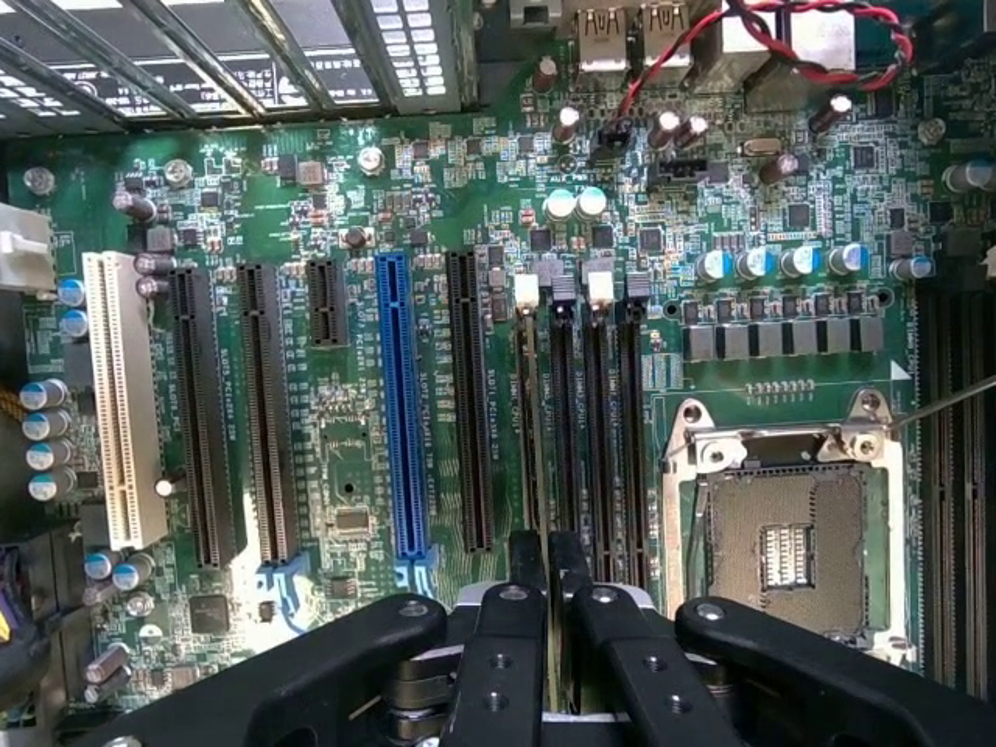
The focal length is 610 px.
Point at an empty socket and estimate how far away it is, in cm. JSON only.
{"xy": [786, 545], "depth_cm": 19.2}
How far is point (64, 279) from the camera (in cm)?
18.5
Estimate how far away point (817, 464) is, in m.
0.19
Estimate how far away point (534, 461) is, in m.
0.19
